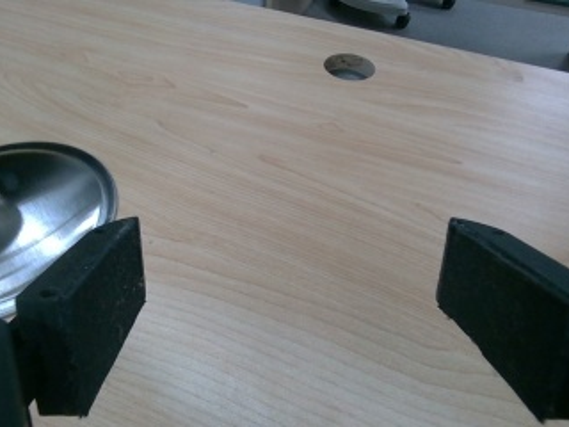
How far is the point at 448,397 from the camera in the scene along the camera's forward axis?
0.191 meters

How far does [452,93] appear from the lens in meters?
0.362

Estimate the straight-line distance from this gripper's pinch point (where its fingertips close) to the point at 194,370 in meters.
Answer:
0.113

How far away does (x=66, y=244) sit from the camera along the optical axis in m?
0.224

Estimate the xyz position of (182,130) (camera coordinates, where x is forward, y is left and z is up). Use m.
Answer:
(0.303, 0.082, 0.066)

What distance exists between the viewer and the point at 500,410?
189 mm

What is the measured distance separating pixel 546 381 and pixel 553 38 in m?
2.125

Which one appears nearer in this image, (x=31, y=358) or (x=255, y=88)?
(x=31, y=358)

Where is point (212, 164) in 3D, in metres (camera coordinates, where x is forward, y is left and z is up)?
(0.280, 0.053, 0.036)

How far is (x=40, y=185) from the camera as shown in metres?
0.251

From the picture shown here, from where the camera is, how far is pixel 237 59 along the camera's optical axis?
14.85 inches

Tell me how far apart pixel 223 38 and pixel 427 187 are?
265 mm

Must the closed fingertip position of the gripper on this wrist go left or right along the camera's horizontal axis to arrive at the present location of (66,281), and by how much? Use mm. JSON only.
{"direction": "left", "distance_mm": 39}

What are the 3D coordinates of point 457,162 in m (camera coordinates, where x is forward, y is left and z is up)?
(0.301, -0.130, 0.038)

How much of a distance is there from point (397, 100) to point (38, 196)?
29.7 centimetres

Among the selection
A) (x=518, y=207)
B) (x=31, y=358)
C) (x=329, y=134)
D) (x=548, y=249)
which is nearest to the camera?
(x=31, y=358)

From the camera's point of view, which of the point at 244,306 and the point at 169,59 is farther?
the point at 169,59

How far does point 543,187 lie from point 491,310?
252mm

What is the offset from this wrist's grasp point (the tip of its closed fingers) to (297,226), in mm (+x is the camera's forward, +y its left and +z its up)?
(137, -7, -2)

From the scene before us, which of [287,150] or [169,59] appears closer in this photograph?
[287,150]

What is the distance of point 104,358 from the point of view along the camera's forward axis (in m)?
0.074

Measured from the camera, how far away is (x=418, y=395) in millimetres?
190

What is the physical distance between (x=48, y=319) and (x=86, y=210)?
0.204 m

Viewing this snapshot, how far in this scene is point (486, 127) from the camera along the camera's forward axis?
332 millimetres

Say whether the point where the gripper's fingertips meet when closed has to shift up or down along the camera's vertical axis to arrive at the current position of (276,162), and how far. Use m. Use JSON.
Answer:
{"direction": "up", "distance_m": 0.044}

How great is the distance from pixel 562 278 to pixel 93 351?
0.087 metres

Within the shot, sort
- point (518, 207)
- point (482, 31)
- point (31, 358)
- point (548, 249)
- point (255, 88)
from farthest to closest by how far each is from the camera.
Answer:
1. point (482, 31)
2. point (255, 88)
3. point (518, 207)
4. point (548, 249)
5. point (31, 358)
